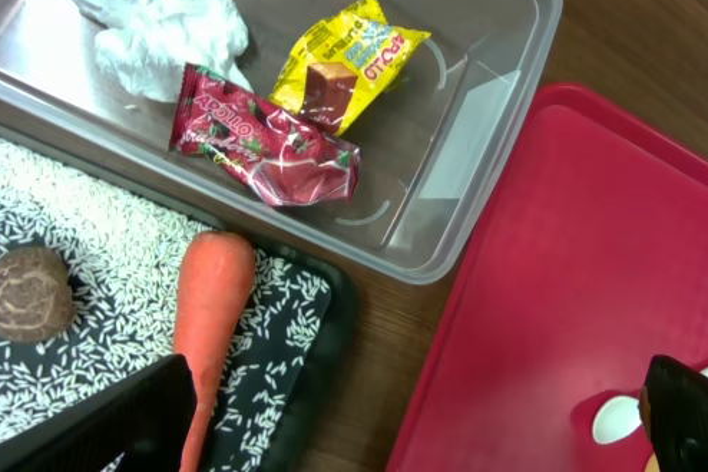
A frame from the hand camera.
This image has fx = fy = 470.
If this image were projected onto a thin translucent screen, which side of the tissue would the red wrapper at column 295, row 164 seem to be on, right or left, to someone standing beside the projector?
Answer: Right.
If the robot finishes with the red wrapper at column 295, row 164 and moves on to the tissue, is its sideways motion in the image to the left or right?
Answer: Left.
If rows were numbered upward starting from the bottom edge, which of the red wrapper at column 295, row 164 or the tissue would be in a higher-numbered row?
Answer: The tissue.
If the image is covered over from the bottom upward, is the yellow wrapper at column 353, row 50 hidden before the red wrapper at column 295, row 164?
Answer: No.
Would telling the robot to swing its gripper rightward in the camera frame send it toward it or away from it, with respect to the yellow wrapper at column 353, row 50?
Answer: Away from it.
